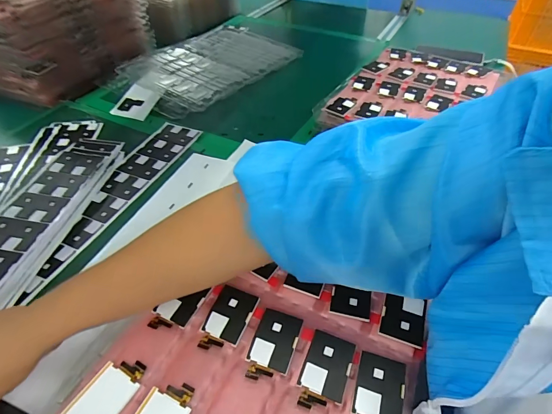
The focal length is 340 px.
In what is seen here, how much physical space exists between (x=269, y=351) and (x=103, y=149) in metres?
0.431

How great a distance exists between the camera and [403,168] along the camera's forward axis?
0.192 metres

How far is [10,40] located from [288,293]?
2.101 feet

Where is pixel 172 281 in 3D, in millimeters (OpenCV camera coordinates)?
(-81, 59, 265)

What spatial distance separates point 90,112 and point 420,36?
978 mm

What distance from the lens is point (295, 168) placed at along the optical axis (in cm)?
23.1

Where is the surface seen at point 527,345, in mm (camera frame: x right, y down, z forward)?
(97, 53, 131)

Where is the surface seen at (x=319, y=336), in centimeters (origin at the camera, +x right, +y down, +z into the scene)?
(3.6, 10.8, 28.1)

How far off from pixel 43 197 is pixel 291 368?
0.396 m

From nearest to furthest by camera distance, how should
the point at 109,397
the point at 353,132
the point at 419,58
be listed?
the point at 353,132
the point at 109,397
the point at 419,58

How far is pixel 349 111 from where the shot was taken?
0.548 meters

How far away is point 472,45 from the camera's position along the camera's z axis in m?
1.124

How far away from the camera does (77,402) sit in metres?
0.245

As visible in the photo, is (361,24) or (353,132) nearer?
(353,132)

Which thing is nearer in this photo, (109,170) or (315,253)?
(315,253)

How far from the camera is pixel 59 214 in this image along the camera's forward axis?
446 mm

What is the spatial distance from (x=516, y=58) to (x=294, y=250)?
146.7cm

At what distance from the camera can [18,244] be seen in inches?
15.76

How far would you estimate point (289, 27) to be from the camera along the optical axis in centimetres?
94.3

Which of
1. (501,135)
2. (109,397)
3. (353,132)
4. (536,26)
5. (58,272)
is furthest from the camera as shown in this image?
(536,26)

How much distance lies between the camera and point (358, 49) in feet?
2.841

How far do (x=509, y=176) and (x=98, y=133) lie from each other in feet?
2.049

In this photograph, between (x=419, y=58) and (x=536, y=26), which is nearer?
(x=419, y=58)
